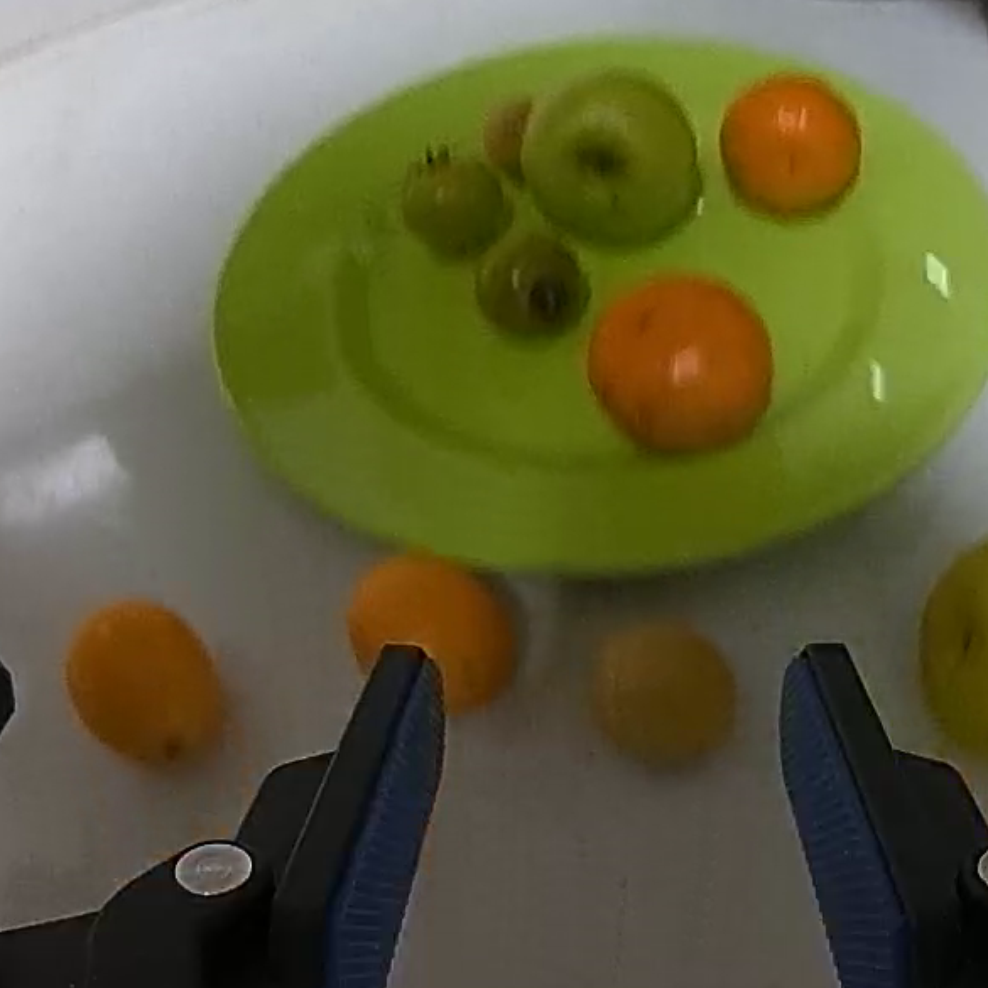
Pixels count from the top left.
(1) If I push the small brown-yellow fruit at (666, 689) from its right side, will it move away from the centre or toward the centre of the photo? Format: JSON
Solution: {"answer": "toward the centre"}
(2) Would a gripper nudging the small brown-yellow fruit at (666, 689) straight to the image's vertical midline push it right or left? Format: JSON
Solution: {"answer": "left"}
